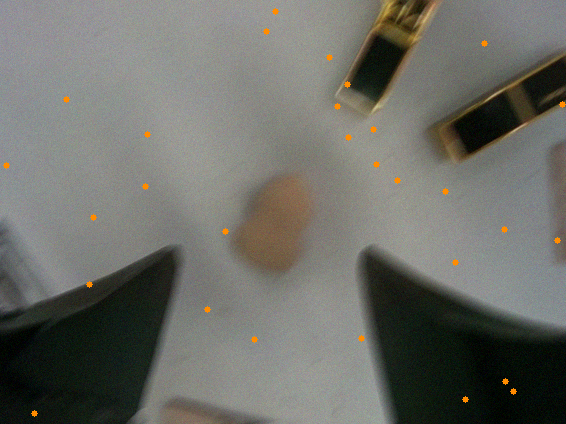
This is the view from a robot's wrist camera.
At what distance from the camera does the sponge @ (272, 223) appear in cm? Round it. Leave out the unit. 19
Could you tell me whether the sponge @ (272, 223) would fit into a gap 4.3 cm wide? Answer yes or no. Yes
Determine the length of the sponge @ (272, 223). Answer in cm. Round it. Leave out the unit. 6
